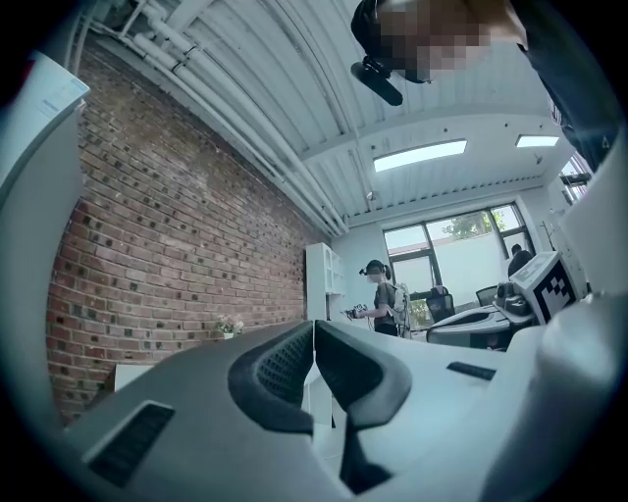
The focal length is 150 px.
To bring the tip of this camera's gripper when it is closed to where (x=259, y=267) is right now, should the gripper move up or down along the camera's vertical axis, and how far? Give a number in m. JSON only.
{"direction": "down", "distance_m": 0.122}

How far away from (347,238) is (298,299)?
6.316 ft

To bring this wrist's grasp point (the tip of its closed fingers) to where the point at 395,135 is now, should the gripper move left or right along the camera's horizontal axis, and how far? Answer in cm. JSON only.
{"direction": "right", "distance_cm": 107.9}

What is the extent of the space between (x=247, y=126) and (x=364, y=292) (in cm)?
304.1

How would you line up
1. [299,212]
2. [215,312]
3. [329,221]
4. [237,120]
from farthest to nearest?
[329,221], [299,212], [237,120], [215,312]

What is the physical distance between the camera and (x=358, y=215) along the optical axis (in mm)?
3300

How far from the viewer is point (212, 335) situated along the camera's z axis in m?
0.82

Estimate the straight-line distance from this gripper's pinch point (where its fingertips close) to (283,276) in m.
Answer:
1.63

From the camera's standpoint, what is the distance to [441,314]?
1.92 m

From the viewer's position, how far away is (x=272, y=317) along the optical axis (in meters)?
1.38

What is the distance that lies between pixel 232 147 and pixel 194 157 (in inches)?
20.08

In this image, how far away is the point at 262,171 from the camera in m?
1.68

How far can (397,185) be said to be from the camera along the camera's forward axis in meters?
2.42

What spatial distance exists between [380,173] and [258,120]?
195.8cm

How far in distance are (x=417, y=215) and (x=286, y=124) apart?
302.7cm

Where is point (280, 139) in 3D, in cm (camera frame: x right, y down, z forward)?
(-32.5, -107.8, 125.2)

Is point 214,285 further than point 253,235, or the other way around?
point 253,235

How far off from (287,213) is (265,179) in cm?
52.8

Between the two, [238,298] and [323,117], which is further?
[323,117]

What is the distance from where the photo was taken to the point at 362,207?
3.06 metres

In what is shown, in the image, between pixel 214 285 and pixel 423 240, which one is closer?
pixel 214 285

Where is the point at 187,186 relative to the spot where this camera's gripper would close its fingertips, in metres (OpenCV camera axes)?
(-0.914, -0.505, 0.731)

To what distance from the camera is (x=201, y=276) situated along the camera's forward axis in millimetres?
861

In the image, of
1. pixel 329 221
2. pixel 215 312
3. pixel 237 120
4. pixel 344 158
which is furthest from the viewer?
pixel 329 221

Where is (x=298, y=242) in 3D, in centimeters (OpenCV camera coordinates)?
(-21.0, -9.3, 213.7)

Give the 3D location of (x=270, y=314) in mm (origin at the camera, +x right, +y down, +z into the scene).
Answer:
(-423, 645, 1366)

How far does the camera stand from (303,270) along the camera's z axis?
2120 mm
